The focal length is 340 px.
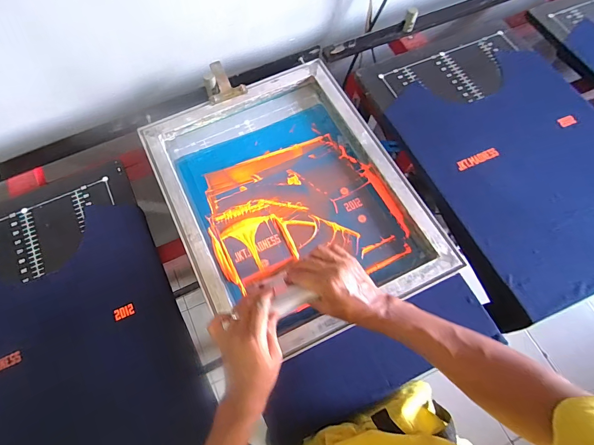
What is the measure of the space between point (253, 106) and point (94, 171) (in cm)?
34.9

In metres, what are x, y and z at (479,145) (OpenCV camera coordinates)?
(0.407, -0.176, 0.829)

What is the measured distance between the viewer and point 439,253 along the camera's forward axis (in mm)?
603

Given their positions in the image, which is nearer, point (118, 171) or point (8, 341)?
point (8, 341)

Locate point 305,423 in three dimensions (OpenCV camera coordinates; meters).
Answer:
(0.012, 0.311, 0.535)

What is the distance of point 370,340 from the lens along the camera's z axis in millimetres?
553

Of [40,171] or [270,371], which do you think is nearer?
[270,371]

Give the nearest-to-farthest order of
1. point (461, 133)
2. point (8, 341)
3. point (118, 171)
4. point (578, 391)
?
point (578, 391) < point (8, 341) < point (118, 171) < point (461, 133)

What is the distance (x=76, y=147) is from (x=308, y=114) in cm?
49.1

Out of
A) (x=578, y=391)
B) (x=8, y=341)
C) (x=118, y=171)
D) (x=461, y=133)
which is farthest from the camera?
(x=461, y=133)

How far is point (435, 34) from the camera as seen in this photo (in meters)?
1.087

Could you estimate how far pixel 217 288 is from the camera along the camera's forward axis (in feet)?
1.843

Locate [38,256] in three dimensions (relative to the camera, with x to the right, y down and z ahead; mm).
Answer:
(-471, 62, 576)

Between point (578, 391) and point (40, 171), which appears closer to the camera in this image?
point (578, 391)

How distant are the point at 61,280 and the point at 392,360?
1.887 feet

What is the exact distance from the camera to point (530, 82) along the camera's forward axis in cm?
80.5

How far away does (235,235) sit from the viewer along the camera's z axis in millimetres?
615

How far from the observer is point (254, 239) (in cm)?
61.7

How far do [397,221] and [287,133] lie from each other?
276 mm

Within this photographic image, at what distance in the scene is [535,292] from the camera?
2.011 feet

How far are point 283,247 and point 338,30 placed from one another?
57.0 cm

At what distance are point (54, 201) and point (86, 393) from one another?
0.359 m

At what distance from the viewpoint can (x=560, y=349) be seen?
4.962ft
